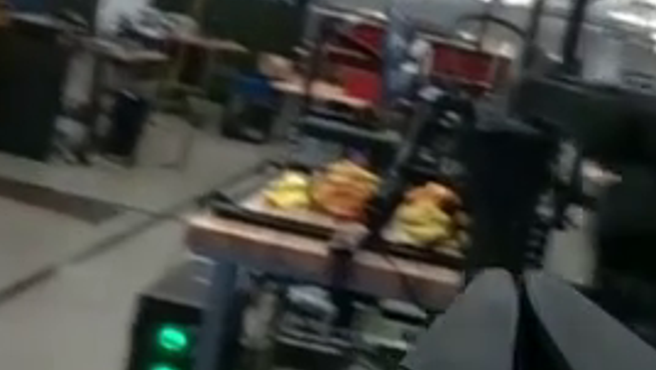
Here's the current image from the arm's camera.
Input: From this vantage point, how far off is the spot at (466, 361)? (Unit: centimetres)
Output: Approx. 7.6 cm.
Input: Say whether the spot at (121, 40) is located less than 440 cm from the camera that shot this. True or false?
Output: False.
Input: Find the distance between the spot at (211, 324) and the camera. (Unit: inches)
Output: Approx. 77.4 in.
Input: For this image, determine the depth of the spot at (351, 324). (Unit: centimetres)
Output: Approx. 301.9 cm.
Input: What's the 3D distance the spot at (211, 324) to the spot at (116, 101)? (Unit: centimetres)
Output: Approx. 426.6 cm.
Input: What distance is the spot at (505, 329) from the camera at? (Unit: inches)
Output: Approx. 3.2 in.
